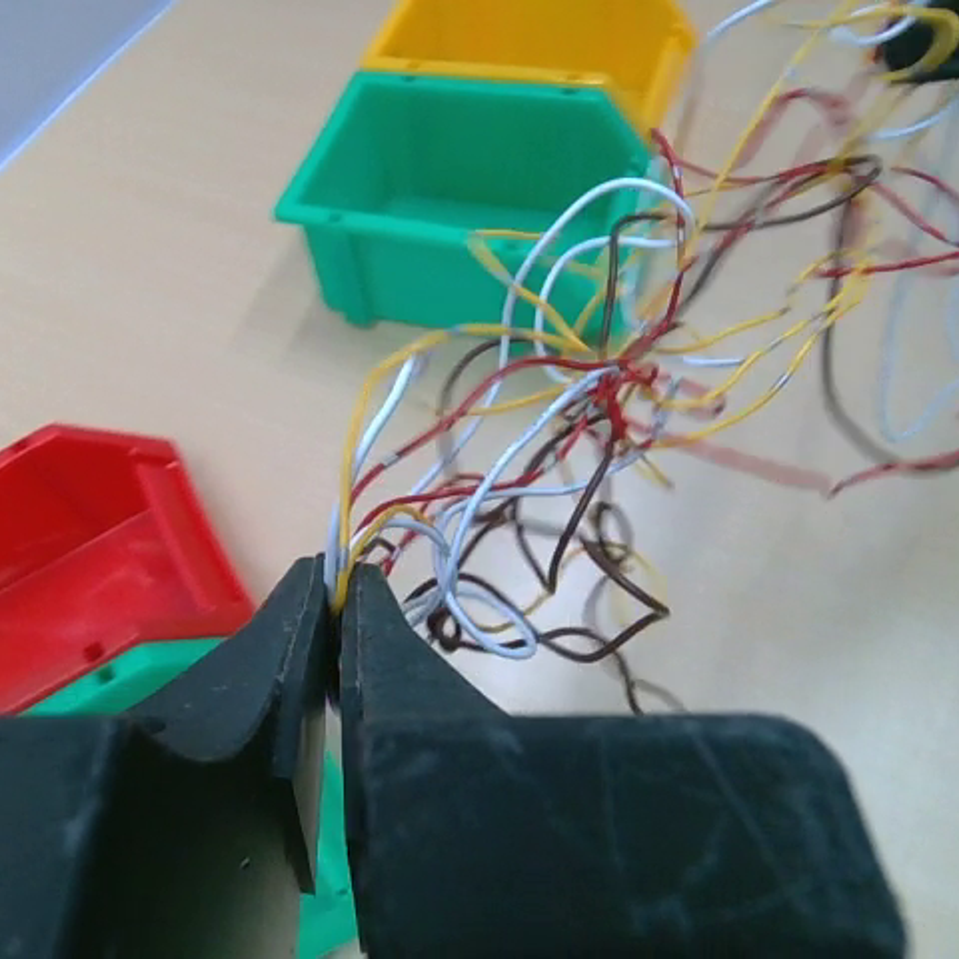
**Before grasping the green plastic bin at (424,160), should you move the gripper right? (yes/no)**
yes

**How far must the jaws travel forward to reach the level of the green plastic bin at (424,160)?**
363 millimeters

